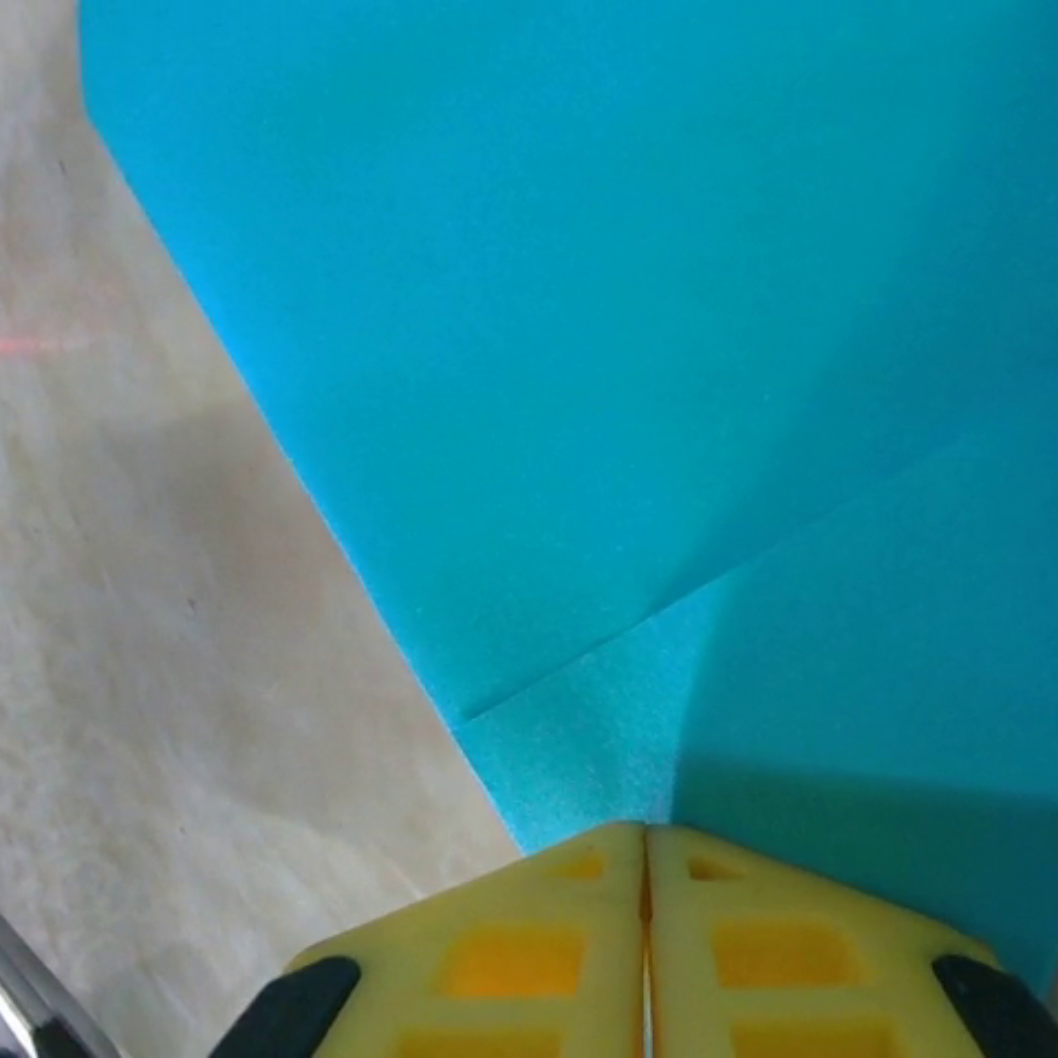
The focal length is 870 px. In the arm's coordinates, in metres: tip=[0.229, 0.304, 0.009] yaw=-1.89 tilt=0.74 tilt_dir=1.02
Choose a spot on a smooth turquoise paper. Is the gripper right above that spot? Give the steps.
Smooth turquoise paper: at (757, 384)
Spot straight below the gripper: (661, 859)
Offset right in the picture ~ 0.011 m
Offset up in the picture ~ 0.052 m
Picture right, in the arm's axes = (cos(yaw), sin(yaw)) = (cos(-1.89), sin(-1.89)) = (-0.314, -0.949)
Picture up, in the arm's axes = (-sin(yaw), cos(yaw)) = (0.949, -0.314)
Move = offset right * picture right + offset up * picture up = 0.011 * (-0.314, -0.949) + 0.052 * (0.949, -0.314) = (0.046, -0.027) m
Target = tip + move = (0.229, 0.304) + (0.046, -0.027) = (0.275, 0.277) m
Length of the move = sqrt(0.046**2 + (-0.027)**2) = 0.053 m
Lined up (within 0.02 m)? 0.053 >= 0.02, so no
